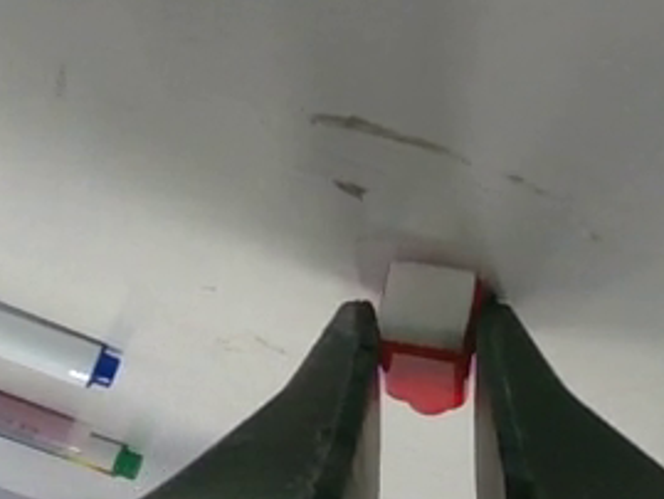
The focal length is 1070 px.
camera proximity the point at [512, 327] vs the point at [193, 324] - The point at [512, 327]
the point at [122, 337] or the point at [134, 268] farther away - The point at [122, 337]
camera range to the point at [443, 492] - 280 millimetres
the point at [512, 473]-to-point at [243, 292] depth gap - 95 millimetres
